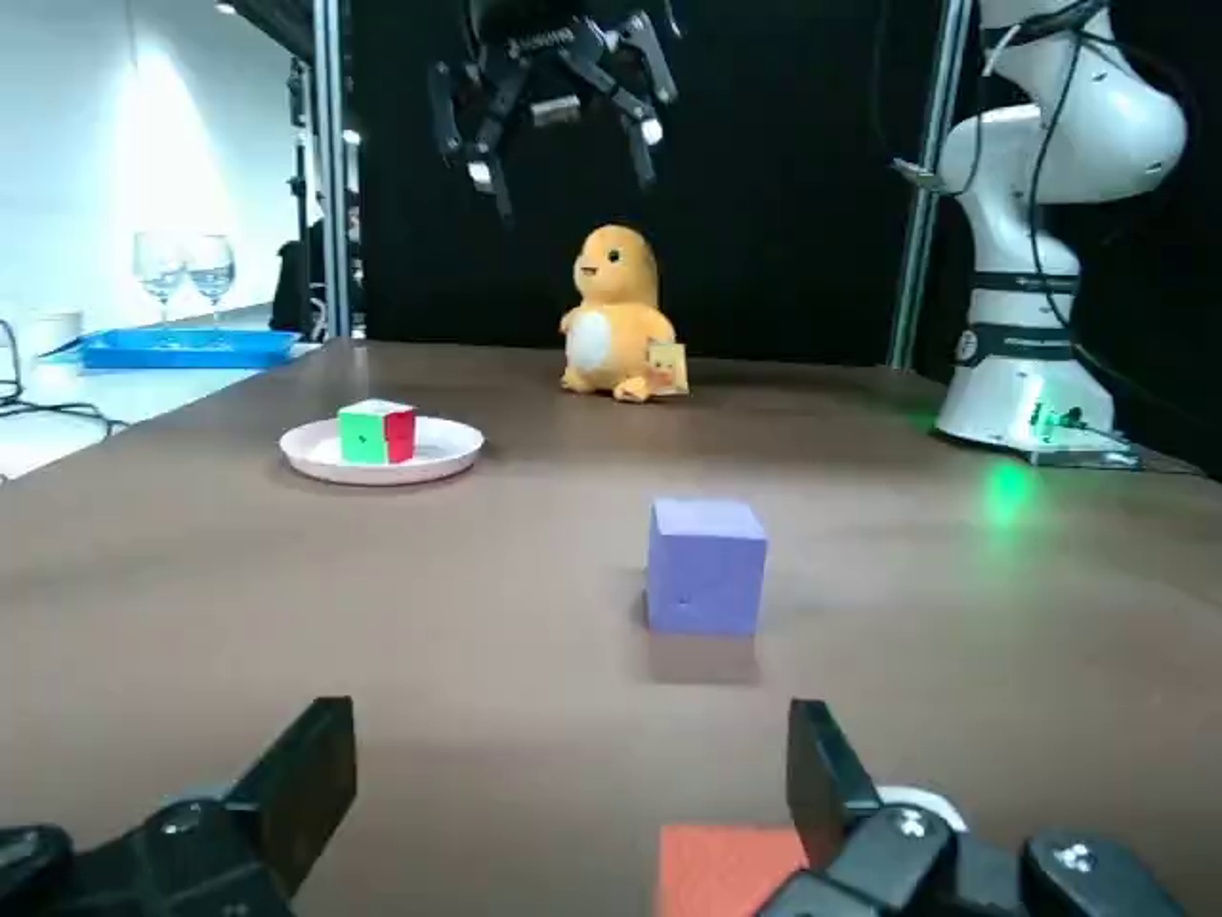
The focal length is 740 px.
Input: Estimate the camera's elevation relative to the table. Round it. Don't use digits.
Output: Eight inches
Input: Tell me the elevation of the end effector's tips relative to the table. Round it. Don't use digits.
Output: Five inches
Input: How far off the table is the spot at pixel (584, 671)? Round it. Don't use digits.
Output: Zero inches
